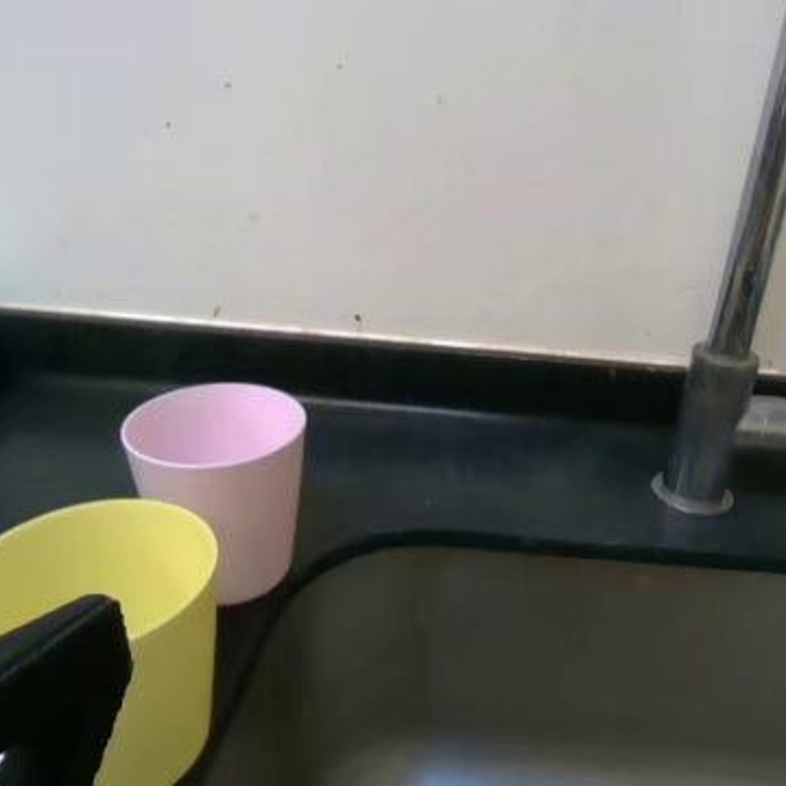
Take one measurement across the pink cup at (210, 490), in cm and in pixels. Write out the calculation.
Real span ≈ 6.7 cm
Endpoints: (135, 484), (298, 499)
Apparent span = √((298 - 135)² + (499 - 484)²) = 164 px
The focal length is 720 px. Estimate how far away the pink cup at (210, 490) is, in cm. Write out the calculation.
Distance = focal length × real span / apparent span = 720 × 6.7 / 164 = 29.4 cm
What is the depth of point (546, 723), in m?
0.36
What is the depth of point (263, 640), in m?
0.31
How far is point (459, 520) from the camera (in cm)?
39.4
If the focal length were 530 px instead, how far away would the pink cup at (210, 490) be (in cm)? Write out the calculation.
Distance = focal length × real span / apparent span = 530 × 6.7 / 164 = 21.7 cm
